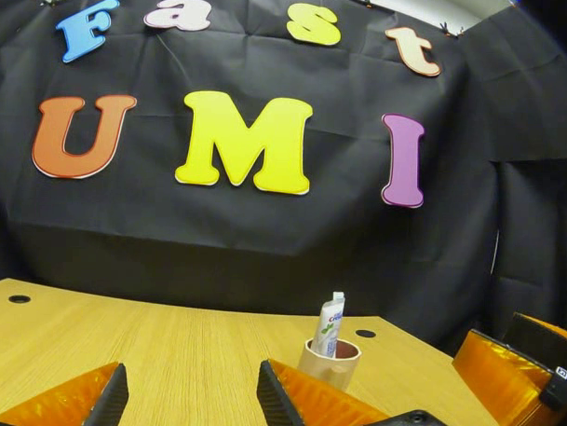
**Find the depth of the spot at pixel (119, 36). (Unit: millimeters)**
about 617 millimeters

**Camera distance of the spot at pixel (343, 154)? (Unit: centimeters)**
about 72.3 centimeters

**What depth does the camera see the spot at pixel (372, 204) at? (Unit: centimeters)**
about 72.3 centimeters

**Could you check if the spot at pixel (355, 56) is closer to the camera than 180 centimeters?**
yes

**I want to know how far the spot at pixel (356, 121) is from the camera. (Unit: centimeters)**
about 74.6 centimeters

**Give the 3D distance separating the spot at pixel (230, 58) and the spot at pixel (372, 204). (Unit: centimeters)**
about 54.7 centimeters

